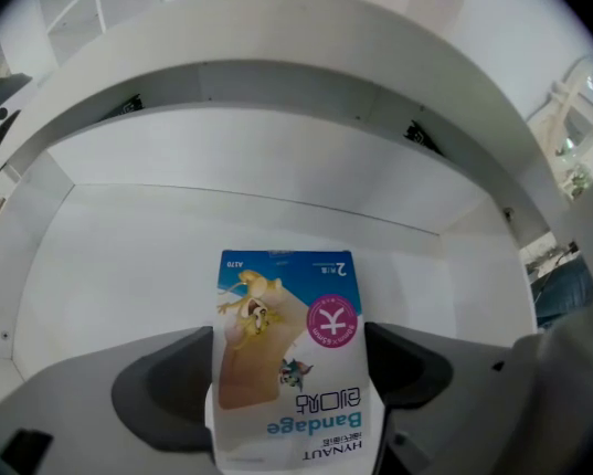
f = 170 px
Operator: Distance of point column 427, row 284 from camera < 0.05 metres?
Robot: No
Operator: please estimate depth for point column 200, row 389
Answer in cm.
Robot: 5.7 centimetres
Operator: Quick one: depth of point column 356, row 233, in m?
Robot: 0.145 metres
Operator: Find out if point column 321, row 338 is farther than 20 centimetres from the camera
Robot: No
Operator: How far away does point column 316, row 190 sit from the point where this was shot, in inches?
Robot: 5.4 inches
